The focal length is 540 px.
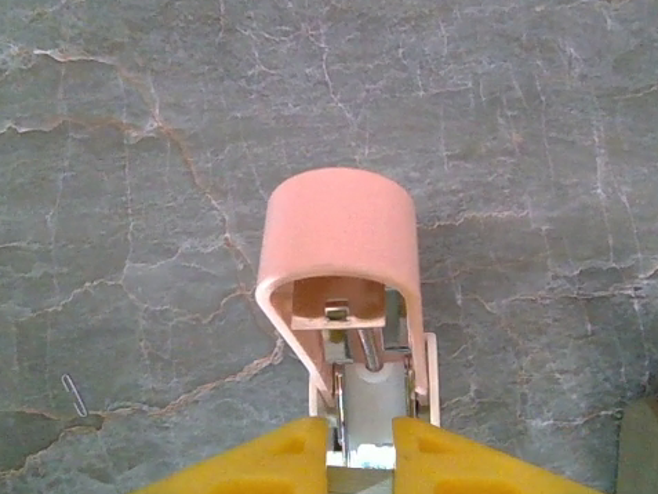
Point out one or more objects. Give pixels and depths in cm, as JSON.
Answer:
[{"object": "pink stapler", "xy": [338, 222], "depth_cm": 6.9}]

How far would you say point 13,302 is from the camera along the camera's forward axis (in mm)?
153

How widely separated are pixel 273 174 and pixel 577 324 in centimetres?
8.5

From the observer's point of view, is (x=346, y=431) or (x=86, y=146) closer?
(x=346, y=431)

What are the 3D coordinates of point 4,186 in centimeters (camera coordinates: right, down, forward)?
(-8.9, -1.7, 15.3)

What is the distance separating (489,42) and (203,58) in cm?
7.4

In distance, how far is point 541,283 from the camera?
0.129 meters

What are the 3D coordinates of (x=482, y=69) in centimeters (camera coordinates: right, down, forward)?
(3.8, -4.4, 13.2)

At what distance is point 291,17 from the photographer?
0.140 meters

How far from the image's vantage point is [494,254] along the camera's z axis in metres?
0.131

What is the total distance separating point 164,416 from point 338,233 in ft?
0.328

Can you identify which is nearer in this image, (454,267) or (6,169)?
(454,267)

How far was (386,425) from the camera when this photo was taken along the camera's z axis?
0.111m

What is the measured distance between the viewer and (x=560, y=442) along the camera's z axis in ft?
0.419

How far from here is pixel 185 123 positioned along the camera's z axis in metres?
0.145

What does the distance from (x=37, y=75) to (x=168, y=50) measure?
38mm

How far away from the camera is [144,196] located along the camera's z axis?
0.146 metres

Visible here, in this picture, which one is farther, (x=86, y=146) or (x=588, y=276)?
(x=86, y=146)
